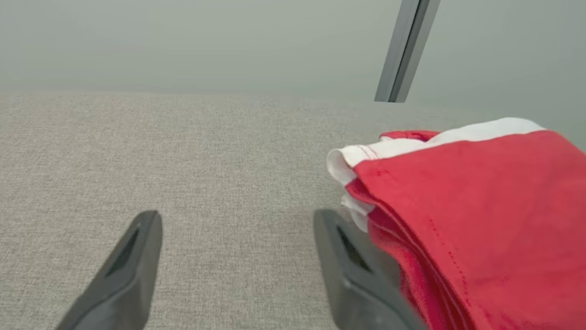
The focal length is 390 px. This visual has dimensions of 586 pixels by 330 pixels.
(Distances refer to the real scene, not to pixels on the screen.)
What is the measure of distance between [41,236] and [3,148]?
120 millimetres

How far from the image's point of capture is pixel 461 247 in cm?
16.8

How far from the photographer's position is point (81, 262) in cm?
19.4

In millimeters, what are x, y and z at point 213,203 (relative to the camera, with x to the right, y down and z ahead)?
(-51, 25, 243)

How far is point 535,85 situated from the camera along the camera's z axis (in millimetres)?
705

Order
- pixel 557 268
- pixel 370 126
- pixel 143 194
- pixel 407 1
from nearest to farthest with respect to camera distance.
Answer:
pixel 557 268
pixel 143 194
pixel 370 126
pixel 407 1

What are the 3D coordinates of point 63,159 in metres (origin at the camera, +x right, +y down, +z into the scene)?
(-0.169, -0.004, 0.267)

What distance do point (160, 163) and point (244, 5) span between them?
356mm

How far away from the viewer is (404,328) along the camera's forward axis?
0.230 feet

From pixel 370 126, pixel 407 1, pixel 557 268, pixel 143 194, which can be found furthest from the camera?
pixel 407 1

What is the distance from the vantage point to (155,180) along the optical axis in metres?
0.26

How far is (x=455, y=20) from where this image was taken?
62.2 centimetres

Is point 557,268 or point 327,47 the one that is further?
point 327,47

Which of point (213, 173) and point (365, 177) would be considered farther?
point (213, 173)

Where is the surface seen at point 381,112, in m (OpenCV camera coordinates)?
(0.086, -0.052, 0.398)

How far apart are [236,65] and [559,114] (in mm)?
583

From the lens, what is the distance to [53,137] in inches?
11.52

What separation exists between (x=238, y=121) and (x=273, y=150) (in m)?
0.06

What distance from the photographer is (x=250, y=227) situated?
230mm

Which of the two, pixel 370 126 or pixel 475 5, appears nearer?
pixel 370 126

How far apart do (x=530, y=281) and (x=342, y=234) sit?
123 millimetres

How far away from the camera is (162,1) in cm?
52.4

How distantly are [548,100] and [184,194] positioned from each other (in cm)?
71.3
